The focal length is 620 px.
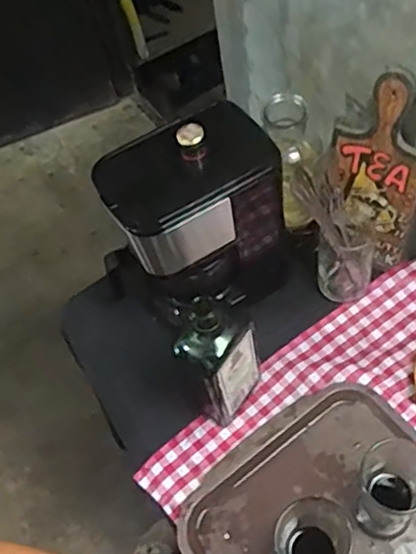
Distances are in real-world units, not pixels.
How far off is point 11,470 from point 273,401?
1022 mm

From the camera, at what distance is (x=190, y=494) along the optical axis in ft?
2.466

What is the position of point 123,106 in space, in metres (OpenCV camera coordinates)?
(-0.293, -0.613, 2.314)

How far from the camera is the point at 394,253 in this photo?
86.9 centimetres

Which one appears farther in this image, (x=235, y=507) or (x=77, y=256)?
(x=77, y=256)

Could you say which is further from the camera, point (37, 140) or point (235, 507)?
point (37, 140)

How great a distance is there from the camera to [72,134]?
88.44 inches

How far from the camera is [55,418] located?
1.628 meters

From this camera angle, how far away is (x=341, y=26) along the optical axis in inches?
32.51

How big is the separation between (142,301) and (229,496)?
303 millimetres

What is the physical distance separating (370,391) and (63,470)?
39.92 inches

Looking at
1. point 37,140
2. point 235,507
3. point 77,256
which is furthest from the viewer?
point 37,140

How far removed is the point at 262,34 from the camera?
3.375 feet

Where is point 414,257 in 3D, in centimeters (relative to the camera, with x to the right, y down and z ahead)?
(30.8, -2.8, 88.6)

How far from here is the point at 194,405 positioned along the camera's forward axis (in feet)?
2.951

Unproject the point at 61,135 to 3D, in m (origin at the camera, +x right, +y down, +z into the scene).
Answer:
(-0.488, -0.484, 2.222)

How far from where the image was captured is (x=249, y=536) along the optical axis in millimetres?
721

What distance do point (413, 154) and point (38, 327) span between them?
1.241m

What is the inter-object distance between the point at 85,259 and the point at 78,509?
0.811 meters

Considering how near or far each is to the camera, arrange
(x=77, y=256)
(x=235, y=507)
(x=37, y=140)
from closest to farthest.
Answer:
1. (x=235, y=507)
2. (x=77, y=256)
3. (x=37, y=140)

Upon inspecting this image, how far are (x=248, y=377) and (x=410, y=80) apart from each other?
41.2 cm

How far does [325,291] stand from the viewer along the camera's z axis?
905 millimetres
